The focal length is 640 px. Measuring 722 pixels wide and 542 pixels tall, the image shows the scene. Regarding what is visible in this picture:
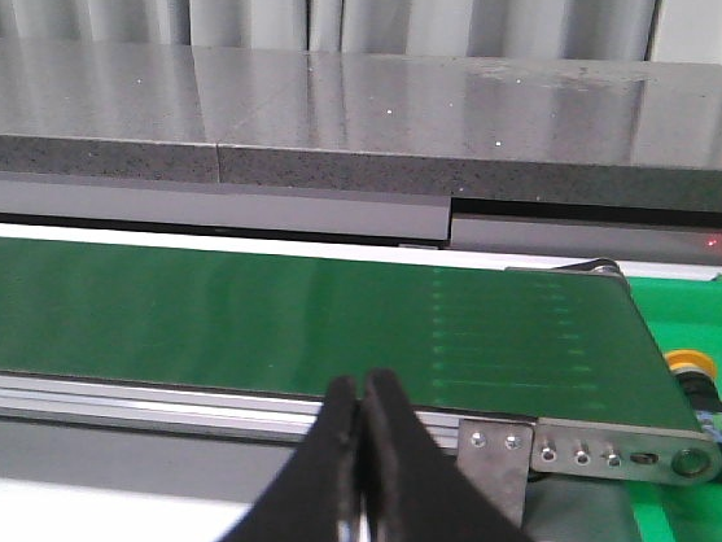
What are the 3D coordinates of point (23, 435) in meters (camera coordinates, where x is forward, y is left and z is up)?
(0.383, 0.199, -0.097)

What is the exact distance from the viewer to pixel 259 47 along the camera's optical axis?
46.61 inches

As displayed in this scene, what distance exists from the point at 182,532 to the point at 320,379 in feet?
0.34

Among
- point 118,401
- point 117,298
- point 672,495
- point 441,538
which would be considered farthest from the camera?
point 117,298

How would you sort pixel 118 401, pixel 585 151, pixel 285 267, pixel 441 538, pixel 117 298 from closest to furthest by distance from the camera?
pixel 441 538
pixel 118 401
pixel 117 298
pixel 285 267
pixel 585 151

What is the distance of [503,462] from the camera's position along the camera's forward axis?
305 millimetres

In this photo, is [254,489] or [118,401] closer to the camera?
[118,401]

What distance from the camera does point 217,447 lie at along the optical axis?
1.239ft

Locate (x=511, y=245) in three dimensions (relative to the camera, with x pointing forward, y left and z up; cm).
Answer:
(62.3, -14.7, 2.5)

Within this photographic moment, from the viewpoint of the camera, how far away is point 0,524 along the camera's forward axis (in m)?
0.33

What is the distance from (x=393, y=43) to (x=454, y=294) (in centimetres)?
90.7

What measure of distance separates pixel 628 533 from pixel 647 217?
13.89 inches

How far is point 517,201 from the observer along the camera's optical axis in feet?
1.98

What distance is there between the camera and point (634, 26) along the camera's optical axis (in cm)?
110.6

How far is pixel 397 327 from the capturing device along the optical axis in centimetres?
36.4

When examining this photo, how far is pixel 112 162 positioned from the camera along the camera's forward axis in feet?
2.00

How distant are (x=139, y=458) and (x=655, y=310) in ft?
1.26

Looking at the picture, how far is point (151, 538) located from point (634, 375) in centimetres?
25.4

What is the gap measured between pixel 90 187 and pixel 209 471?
1.267 feet

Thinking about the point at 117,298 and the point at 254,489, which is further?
the point at 117,298

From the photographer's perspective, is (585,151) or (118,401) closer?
(118,401)

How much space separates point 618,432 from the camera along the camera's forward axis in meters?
0.29

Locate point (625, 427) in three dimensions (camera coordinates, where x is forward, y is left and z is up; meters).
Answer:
(0.292, -0.119, -0.070)
